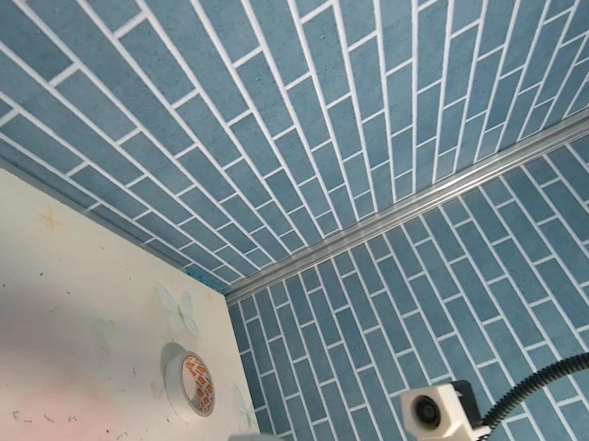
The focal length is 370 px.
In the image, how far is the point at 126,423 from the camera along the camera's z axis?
364 mm

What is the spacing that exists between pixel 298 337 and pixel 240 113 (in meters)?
0.494

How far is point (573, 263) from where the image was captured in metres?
0.705

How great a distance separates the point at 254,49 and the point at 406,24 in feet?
0.602

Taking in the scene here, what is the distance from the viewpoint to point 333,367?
748 millimetres

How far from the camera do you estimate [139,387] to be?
41.2 centimetres

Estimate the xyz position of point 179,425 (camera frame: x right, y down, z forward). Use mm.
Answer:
(-156, 259, 448)

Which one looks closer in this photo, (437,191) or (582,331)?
(582,331)

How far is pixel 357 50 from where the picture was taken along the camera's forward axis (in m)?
0.474

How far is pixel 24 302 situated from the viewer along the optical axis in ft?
1.043

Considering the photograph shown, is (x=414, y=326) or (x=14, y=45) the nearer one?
(x=14, y=45)

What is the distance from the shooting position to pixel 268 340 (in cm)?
81.3

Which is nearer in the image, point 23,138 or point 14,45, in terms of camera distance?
point 14,45

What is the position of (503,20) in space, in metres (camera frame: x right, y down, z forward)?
(0.254, -0.225, 0.524)

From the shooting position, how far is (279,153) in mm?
562

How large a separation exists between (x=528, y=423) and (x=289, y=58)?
2.168 feet

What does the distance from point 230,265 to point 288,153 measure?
0.315 metres

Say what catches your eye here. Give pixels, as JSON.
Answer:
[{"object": "tape roll", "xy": [194, 386]}]
